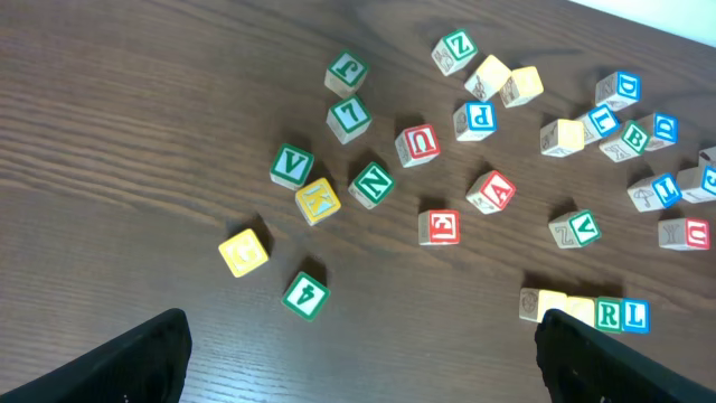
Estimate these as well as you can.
Q1. Does the green block near [307, 294] lie left or right of the jaws?
(A) right
(B) left
A1. B

Q2. What is the depth gap between the gripper fingertips and the green block near [307, 294], along the approach direction only?
(A) 0.046 m
(B) 0.165 m
(C) 0.108 m
(D) 0.071 m
A2. B

